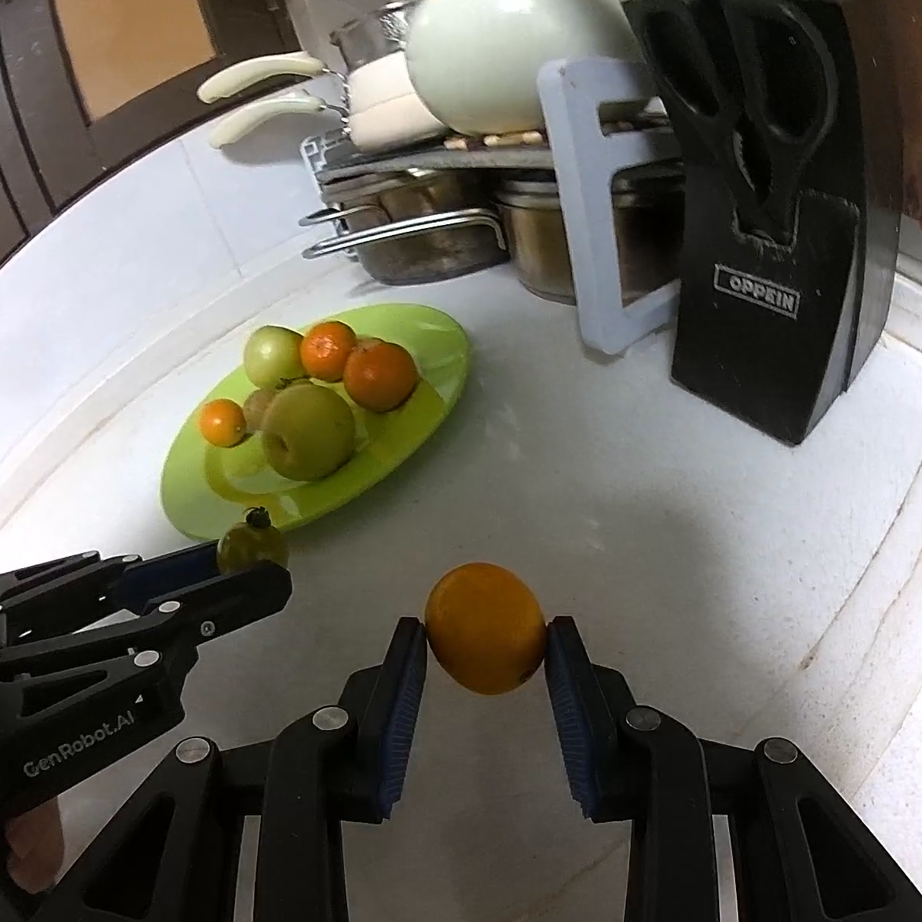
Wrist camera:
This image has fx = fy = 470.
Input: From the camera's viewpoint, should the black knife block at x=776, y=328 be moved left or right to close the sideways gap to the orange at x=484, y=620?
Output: left
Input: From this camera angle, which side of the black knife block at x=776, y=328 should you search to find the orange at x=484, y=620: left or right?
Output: left
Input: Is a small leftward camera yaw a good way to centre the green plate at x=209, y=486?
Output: yes
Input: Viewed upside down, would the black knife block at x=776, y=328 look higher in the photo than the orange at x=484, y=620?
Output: no
